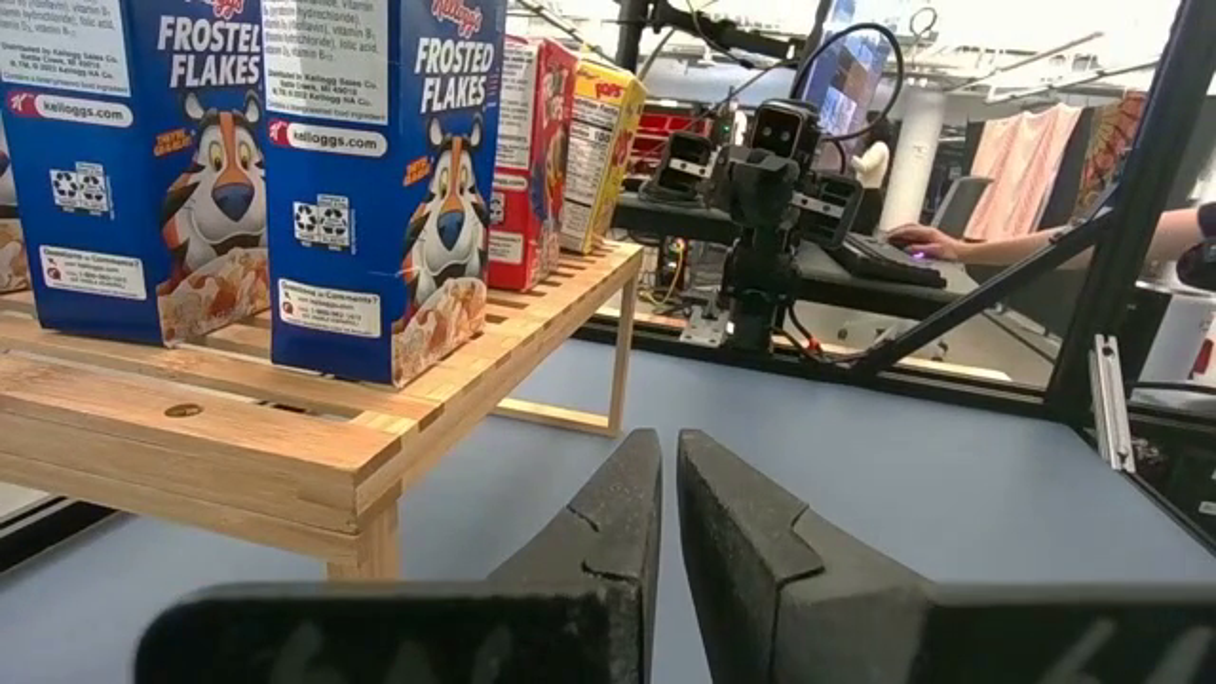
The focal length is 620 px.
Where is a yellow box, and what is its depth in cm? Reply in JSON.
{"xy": [610, 92], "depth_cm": 39.1}
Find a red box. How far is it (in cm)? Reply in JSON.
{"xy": [538, 63], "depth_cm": 28.1}
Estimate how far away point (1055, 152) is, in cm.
462.4
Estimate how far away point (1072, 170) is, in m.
4.452
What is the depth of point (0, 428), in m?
0.156
